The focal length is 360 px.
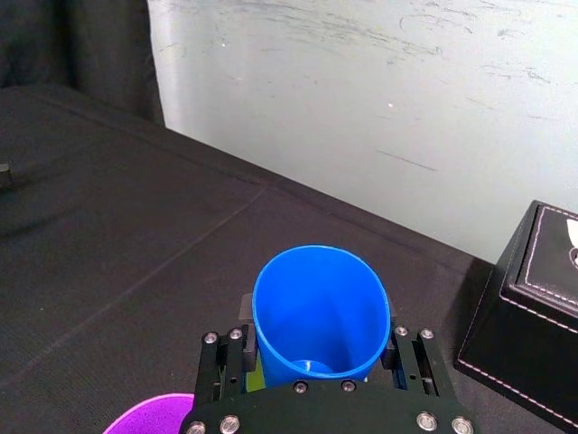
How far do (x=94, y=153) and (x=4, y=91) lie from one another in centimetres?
32.5

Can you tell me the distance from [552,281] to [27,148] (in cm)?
61.8

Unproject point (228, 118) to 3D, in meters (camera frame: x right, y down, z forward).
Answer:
(-0.158, -0.255, 0.872)

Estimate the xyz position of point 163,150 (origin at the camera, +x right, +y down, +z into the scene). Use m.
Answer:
(-0.188, -0.106, 0.520)

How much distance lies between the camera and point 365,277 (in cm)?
17.6

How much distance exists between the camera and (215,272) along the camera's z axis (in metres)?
0.338

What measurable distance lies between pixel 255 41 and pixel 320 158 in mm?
272

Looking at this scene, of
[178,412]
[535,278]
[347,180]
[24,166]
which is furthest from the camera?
[347,180]

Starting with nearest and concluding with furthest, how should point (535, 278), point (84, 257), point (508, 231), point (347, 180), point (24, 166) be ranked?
point (535, 278)
point (84, 257)
point (24, 166)
point (508, 231)
point (347, 180)

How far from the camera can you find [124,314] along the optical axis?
0.962 feet

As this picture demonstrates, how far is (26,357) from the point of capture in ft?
0.844

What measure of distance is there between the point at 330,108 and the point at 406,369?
61.3 centimetres

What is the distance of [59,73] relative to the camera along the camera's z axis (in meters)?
0.722

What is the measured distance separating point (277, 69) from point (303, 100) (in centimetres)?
8.4

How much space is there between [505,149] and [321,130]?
0.333m

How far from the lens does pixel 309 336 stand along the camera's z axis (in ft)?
0.688

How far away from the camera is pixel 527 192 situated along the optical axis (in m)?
0.550

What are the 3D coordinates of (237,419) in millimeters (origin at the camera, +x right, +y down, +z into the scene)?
(-17, 62, 112)

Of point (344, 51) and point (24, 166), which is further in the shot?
point (344, 51)

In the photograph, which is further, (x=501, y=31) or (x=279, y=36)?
(x=279, y=36)

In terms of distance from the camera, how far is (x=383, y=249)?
1.246 ft

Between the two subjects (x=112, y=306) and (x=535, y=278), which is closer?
(x=535, y=278)

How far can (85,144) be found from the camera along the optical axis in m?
0.520
